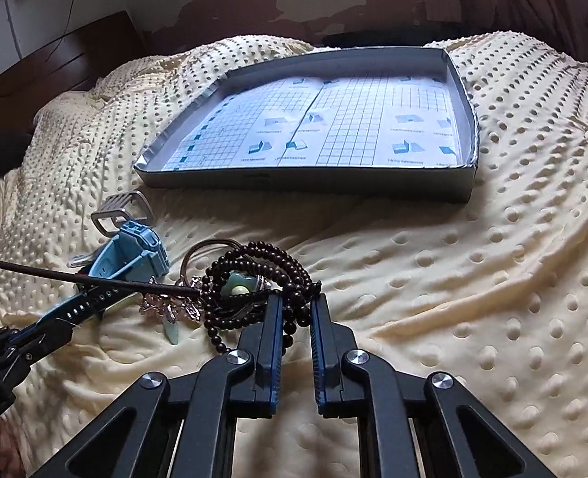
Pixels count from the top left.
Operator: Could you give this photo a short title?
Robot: Gripper reaching for beaded jewelry
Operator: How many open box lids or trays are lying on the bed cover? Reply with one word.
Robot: One
Operator: What's the distance from my viewpoint to pixel (259, 43), in centimetres? No need to be exact. Spell it out.
Robot: forty-nine centimetres
Operator: Does the camera see pixel (443, 269) at a greater distance than pixel (264, 150)?
Robot: no
Operator: Please tell me whether pixel (98, 156) or the spot seen at (85, 303) is farther from the camera.
Robot: pixel (98, 156)
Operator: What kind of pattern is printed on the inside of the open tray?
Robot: It has a blue grid of squares on a pale background, with small blue pictures printed over it.
Operator: Estimate the camera's range to pixel (421, 75). I need it in centimetres. No need to be exact. Spell it out.
Robot: twenty-eight centimetres
